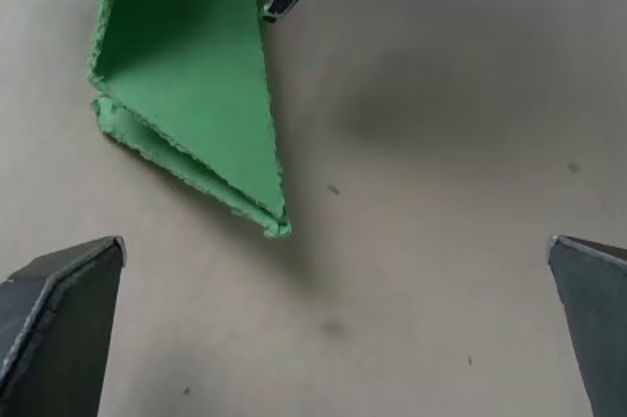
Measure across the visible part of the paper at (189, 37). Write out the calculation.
True size: about 3.9 cm
Edge pixels: (91, 46), (263, 32)
Size in pixels = sqrt((263 - 91)^2 + (46 - 32)^2) = 173 px
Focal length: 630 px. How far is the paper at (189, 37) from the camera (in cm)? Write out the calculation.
Distance from the camera = focal length * true size / size in pixels = 630 * 3.9 / 173 = 14.2 cm
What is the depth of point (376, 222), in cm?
14.5
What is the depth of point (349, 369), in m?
0.125
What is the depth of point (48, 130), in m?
0.137
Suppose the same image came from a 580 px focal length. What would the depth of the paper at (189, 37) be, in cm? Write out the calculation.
Distance from the camera = focal length * true size / size in pixels = 580 * 3.9 / 173 = 13.1 cm
